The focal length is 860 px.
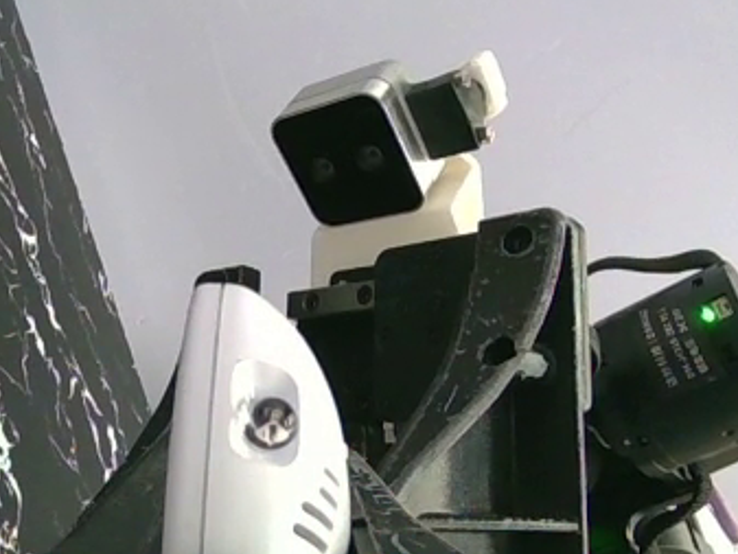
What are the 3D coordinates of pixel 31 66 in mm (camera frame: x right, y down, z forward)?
(-260, -162, 648)

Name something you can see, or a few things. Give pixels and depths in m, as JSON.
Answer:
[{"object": "remote control", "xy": [255, 480], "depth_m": 0.082}]

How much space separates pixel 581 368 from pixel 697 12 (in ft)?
1.899

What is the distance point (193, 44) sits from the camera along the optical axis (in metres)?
0.714

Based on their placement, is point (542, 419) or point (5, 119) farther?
point (5, 119)

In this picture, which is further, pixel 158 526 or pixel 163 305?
pixel 163 305

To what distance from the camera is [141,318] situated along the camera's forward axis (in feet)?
2.429

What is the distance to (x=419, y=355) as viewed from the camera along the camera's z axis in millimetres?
238

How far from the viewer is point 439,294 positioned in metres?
0.241

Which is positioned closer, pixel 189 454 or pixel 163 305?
pixel 189 454

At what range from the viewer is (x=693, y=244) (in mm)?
747

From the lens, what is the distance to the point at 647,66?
717 mm

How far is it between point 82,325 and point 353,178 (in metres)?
0.417

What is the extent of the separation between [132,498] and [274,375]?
0.110 feet

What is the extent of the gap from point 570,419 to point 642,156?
1.860 feet

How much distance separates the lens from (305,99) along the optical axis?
0.891ft

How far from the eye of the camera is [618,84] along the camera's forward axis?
72.0cm

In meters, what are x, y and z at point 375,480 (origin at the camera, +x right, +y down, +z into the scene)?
(0.001, 0.030, 0.123)
